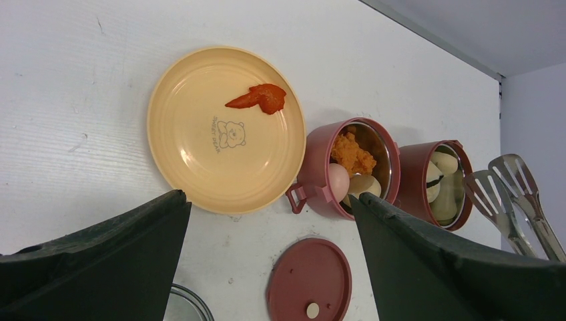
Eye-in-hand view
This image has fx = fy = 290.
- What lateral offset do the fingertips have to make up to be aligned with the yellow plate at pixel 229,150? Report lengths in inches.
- left by 2.4 in
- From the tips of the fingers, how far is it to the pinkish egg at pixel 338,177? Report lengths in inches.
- 10.4 in
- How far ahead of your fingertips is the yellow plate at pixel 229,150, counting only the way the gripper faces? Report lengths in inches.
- 6.2 in
